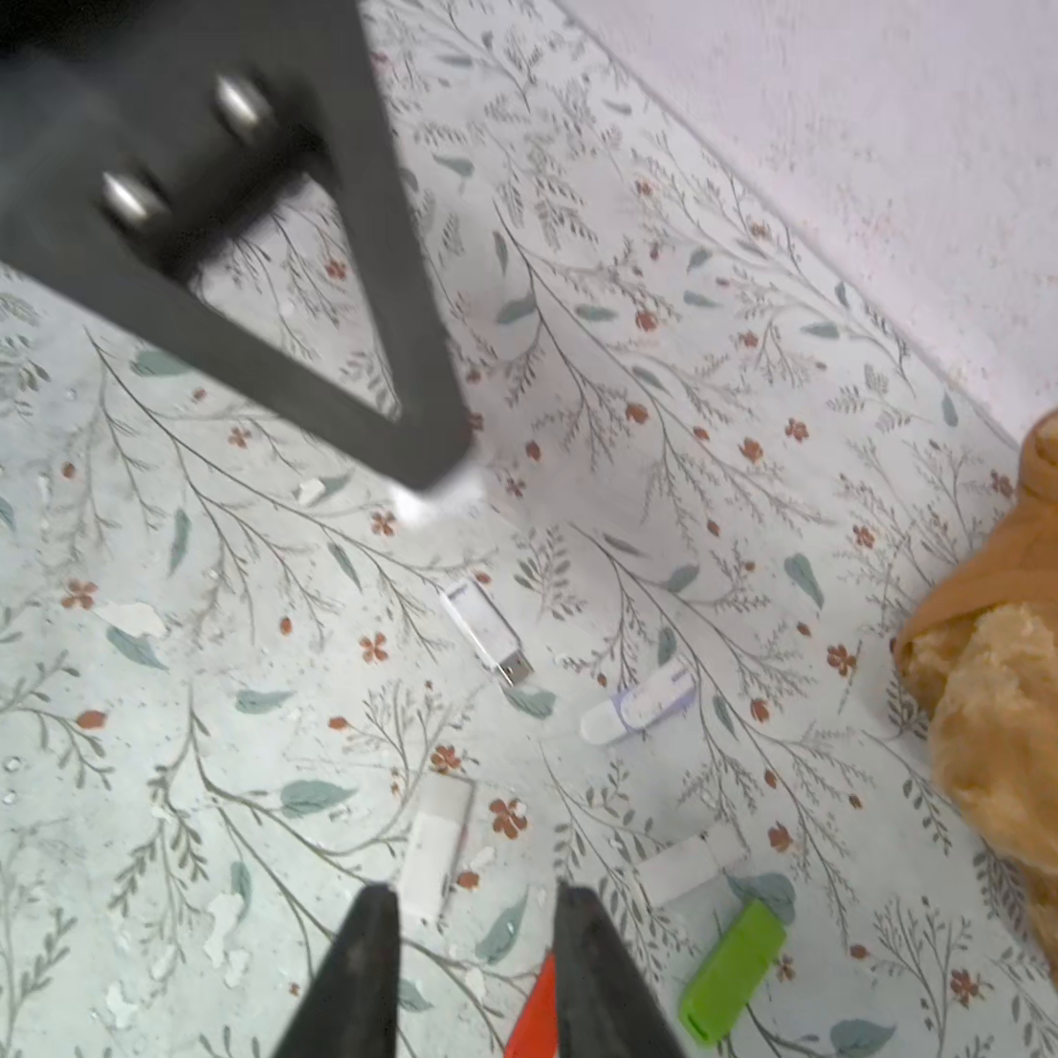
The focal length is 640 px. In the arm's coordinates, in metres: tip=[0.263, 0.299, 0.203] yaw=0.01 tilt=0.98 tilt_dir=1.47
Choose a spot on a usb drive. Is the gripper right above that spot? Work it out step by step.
Usb drive: pixel (474, 614)
Spot straight below the gripper: (401, 937)
Error right in the image ≈ 0.027 m
Error up in the image ≈ 0.131 m
Image right, in the arm's axes = (cos(yaw), sin(yaw)) = (cos(0.01), sin(0.01)) = (1.000, 0.010)
Image up, in the arm's axes = (-sin(yaw), cos(yaw)) = (-0.010, 1.000)
Move = error right · image right + error up · image up = 0.027 · (1.000, 0.010) + 0.131 · (-0.010, 1.000) = (0.026, 0.131) m
Goal = tip + move = (0.263, 0.299) + (0.026, 0.131) = (0.289, 0.430) m
Length of the move = √(0.026² + 0.131²) = 0.134 m
Lined up (within 0.02 m)? 0.134 ≥ 0.02, so no
